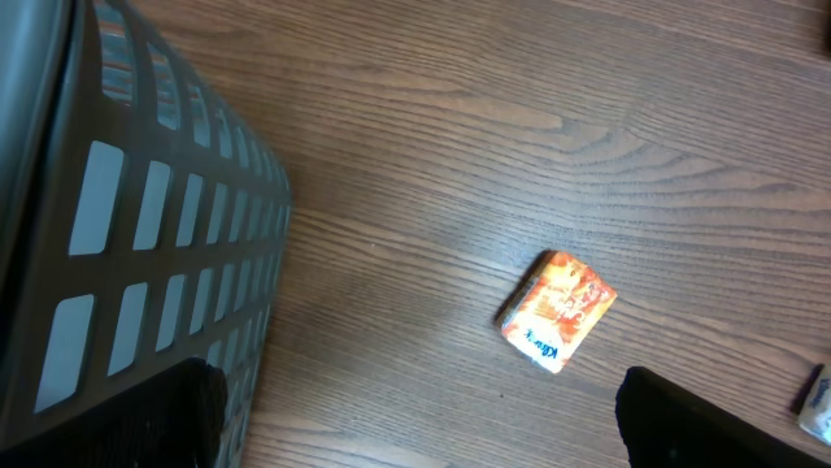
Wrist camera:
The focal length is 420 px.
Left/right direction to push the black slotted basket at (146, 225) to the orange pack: right.
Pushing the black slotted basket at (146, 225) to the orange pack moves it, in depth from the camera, farther
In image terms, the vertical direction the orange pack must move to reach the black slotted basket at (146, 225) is up.
